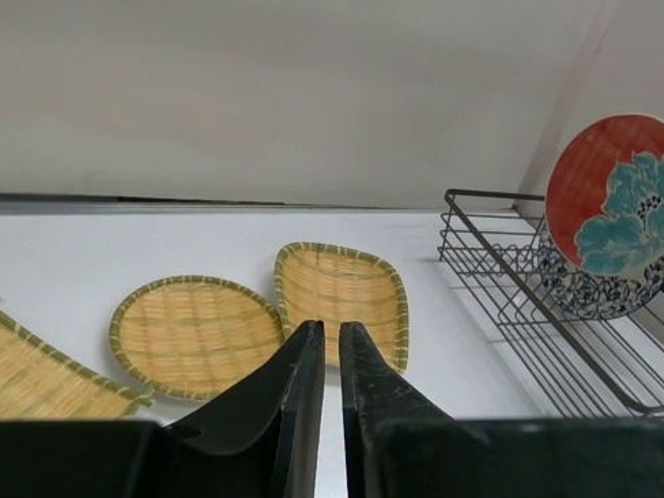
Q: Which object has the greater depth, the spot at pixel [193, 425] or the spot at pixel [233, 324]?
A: the spot at pixel [233, 324]
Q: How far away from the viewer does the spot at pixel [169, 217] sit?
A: roughly 735 mm
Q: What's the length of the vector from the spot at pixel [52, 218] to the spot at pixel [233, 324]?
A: roughly 280 mm
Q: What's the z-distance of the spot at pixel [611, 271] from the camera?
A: roughly 706 mm
